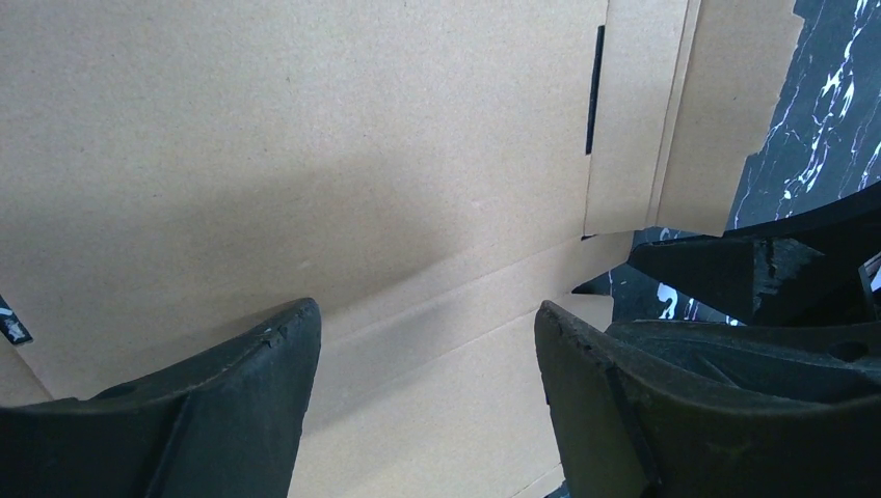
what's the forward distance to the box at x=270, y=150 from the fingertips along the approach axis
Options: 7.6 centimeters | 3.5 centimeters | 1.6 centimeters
1.6 centimeters
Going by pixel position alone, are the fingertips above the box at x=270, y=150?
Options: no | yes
no
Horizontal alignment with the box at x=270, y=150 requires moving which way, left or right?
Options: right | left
left
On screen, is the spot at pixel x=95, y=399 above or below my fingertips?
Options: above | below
below
